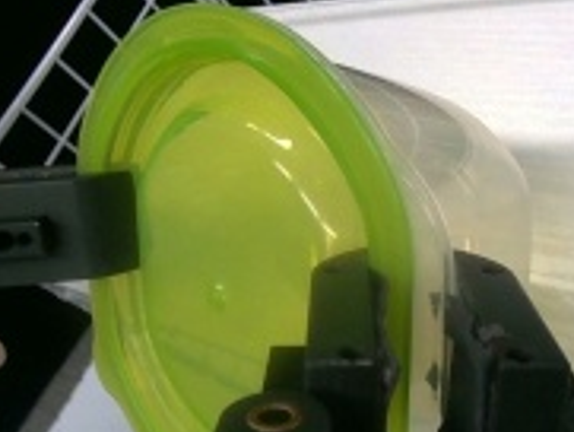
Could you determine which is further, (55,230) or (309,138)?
(55,230)

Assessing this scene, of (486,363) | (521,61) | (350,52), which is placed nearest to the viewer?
(486,363)

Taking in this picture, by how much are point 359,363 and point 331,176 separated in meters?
0.052

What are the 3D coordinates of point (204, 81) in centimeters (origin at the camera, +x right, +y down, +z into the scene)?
(-1.6, -2.7, 14.4)

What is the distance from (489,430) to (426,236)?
33 millimetres

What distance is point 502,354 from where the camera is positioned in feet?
0.240

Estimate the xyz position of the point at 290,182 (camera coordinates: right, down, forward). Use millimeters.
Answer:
(1, -6, 130)

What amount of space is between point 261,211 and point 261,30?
36mm

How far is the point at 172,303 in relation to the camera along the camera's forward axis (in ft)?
0.537

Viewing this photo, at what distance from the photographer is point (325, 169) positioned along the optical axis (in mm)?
122

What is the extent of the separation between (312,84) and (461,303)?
0.143 ft

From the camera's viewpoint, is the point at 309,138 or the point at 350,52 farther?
the point at 350,52

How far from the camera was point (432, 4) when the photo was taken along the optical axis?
0.806 ft

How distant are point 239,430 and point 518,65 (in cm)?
18.7

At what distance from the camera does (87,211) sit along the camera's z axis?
0.159 metres

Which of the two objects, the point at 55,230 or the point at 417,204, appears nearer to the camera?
the point at 417,204

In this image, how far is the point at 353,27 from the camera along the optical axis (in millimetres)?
271

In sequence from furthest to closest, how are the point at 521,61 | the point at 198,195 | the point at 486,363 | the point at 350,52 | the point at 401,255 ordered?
1. the point at 350,52
2. the point at 521,61
3. the point at 198,195
4. the point at 401,255
5. the point at 486,363

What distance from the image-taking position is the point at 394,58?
0.256 meters

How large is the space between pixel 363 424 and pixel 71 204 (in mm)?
103

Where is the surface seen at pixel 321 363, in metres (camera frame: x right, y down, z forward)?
(0.004, 0.016, 0.075)

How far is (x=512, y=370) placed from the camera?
0.232 feet

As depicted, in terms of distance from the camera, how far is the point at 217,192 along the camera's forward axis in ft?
0.486
